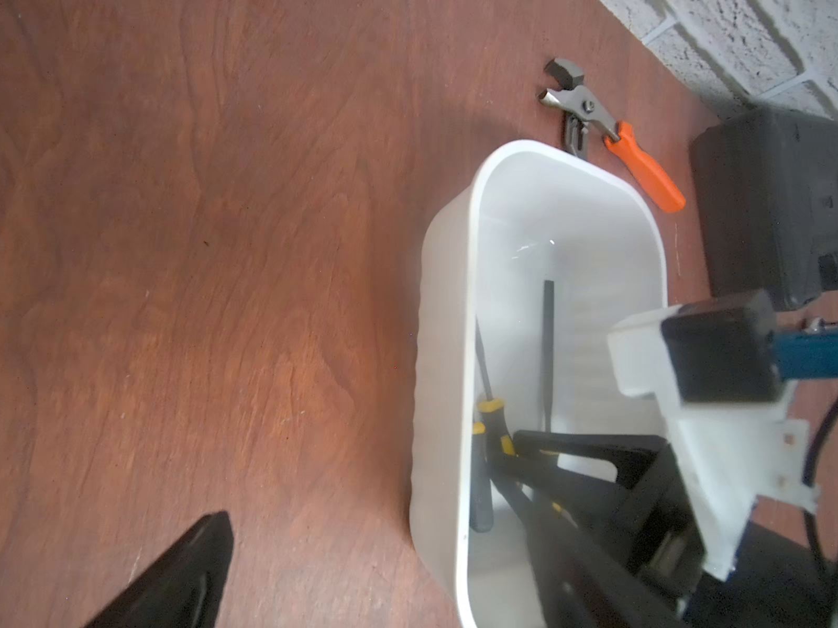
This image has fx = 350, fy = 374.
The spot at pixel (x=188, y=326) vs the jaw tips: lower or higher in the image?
Higher.

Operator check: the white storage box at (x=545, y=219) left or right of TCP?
Right.

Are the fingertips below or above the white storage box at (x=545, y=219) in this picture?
Below.

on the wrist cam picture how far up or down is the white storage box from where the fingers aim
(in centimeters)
Up 3.1cm.

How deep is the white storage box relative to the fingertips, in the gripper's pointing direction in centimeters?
19.8cm.

